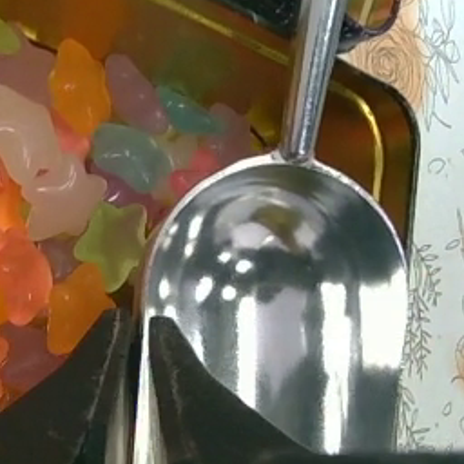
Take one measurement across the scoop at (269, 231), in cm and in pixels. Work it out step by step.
Physical size ≈ 5.0 cm
Endpoints: (161, 224), (398, 241)
Size in pixels = √((398 - 161)² + (241 - 224)²) = 238 px
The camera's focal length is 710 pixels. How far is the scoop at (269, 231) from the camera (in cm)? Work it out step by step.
Depth = focal length · physical size / size in pixels = 710 · 5.0 / 238 = 14.9 cm
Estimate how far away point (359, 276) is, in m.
0.157
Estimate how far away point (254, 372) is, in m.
0.158
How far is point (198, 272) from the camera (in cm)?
15.7
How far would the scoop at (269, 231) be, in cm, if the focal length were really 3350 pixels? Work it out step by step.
Depth = focal length · physical size / size in pixels = 3350 · 5.0 / 238 = 70.4 cm
